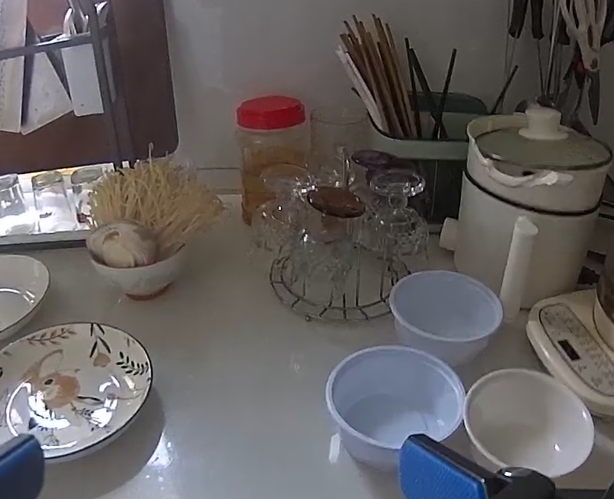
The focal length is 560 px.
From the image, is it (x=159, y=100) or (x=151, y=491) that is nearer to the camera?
(x=151, y=491)

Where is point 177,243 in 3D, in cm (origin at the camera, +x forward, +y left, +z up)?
(60.0, 14.2, 0.8)

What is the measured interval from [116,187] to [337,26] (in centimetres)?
36.8

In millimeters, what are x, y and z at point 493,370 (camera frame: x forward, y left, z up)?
(533, -193, -117)

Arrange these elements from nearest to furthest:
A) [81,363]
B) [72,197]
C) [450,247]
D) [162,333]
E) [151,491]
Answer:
[151,491] → [81,363] → [162,333] → [450,247] → [72,197]

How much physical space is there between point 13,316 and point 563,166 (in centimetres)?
63.5

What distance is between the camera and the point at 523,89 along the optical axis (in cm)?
71.6

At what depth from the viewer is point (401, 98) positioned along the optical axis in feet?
2.288

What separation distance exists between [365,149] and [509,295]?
0.244 metres

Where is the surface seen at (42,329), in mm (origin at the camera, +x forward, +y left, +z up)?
(572, 298, -88)

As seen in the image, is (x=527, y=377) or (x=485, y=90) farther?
(x=485, y=90)

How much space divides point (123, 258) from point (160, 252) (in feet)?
0.140

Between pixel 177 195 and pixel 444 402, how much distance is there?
0.376 m

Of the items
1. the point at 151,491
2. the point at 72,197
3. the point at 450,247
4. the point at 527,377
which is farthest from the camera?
the point at 72,197

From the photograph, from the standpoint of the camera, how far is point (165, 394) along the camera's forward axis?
496mm

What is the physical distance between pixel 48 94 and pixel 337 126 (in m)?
0.375

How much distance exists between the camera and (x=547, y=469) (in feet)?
1.364

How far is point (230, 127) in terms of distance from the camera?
0.795 metres

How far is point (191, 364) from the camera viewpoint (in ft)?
1.756

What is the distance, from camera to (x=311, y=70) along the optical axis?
0.752m

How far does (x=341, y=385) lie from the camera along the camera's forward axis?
1.527ft

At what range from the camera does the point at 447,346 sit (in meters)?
0.509

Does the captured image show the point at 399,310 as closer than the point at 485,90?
Yes
